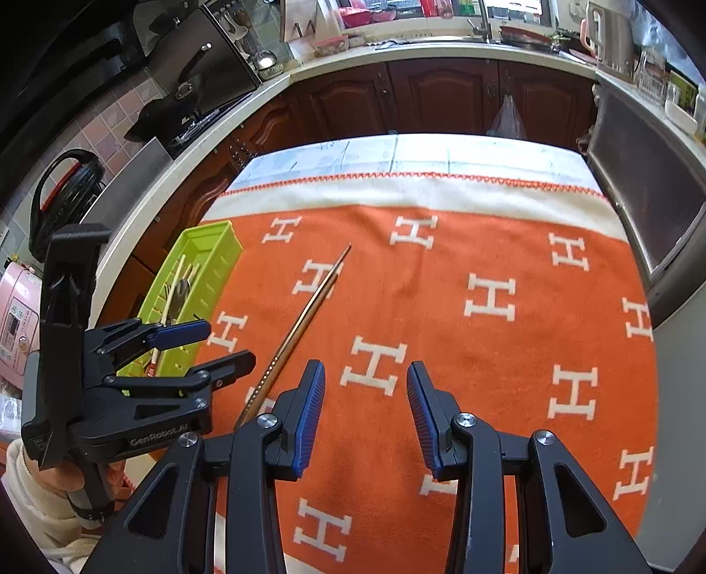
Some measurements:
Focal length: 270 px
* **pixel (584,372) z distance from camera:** 16.6 cm
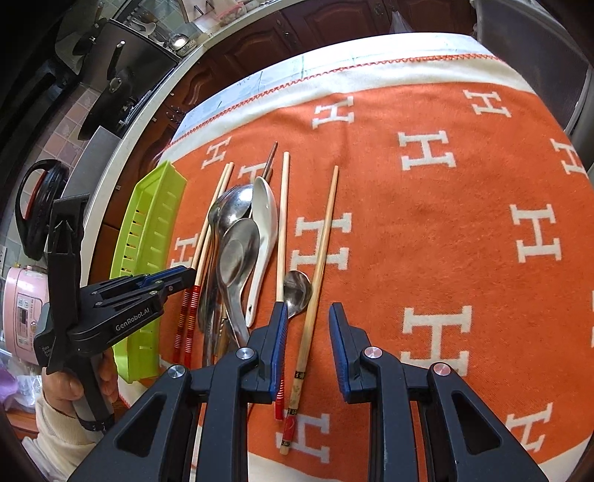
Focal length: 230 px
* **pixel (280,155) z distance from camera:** 22.0 cm
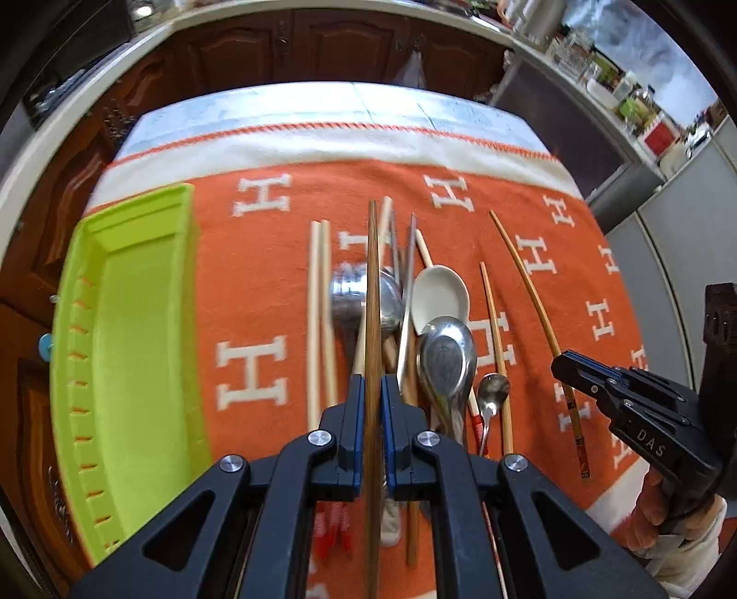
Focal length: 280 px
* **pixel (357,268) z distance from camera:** 20.1 cm
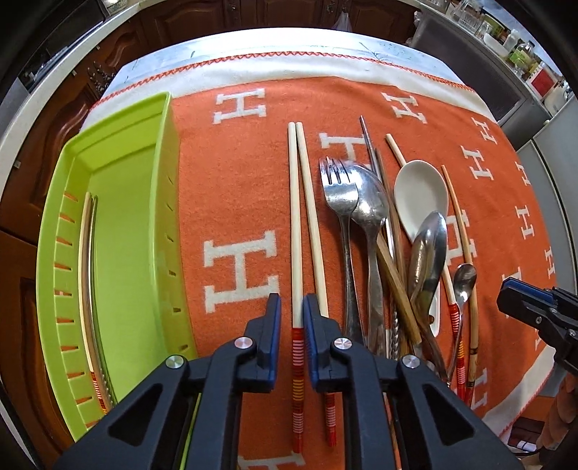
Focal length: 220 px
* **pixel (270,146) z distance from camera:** 15.7 cm
